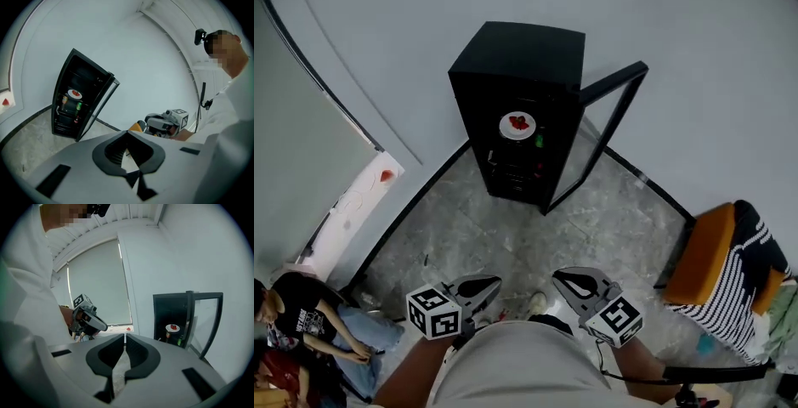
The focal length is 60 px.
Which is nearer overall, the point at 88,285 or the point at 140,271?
the point at 140,271

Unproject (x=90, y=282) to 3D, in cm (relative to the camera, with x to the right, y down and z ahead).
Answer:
(-85.5, -54.4, 123.8)

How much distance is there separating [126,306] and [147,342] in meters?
1.166

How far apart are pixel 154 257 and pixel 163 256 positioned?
0.176 metres

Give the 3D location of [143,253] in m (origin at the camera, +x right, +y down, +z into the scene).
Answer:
(0.297, -0.927, 0.840)

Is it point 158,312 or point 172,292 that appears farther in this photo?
point 172,292

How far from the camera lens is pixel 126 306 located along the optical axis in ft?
4.073

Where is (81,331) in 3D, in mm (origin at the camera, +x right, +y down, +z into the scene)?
(-194, 107, 206)

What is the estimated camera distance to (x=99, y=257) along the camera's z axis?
3.569ft

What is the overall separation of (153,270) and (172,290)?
1.577ft

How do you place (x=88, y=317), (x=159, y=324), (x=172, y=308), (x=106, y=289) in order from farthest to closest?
(x=106, y=289) → (x=159, y=324) → (x=172, y=308) → (x=88, y=317)

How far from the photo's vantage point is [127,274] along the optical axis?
95.4cm

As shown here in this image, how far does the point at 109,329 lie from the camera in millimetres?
1310

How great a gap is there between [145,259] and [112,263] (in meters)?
0.678

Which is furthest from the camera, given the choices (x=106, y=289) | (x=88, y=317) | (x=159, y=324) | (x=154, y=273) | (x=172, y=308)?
(x=106, y=289)

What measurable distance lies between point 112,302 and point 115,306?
0.279ft

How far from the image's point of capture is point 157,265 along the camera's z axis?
0.852 m

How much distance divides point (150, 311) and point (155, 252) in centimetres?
107.3

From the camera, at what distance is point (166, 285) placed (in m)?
0.896

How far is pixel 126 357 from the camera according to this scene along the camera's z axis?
92.4cm

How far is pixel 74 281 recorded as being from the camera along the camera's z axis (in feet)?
4.259

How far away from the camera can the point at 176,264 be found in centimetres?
77.5

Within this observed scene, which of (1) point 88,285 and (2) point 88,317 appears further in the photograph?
(1) point 88,285
